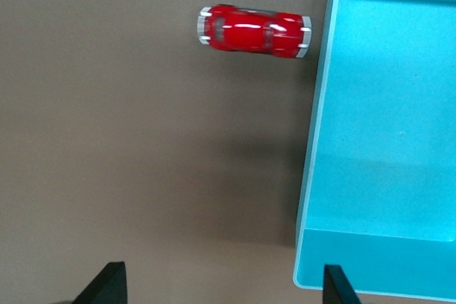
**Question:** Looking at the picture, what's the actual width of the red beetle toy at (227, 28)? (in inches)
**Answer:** approximately 1.6 in

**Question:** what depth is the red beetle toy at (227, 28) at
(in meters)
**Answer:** approximately 0.325 m

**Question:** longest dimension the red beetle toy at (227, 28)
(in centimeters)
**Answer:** approximately 11.4 cm

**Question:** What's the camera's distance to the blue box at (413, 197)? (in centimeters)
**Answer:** approximately 43.8 cm

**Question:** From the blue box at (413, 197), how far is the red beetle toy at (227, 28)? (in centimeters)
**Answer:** approximately 31.8 cm

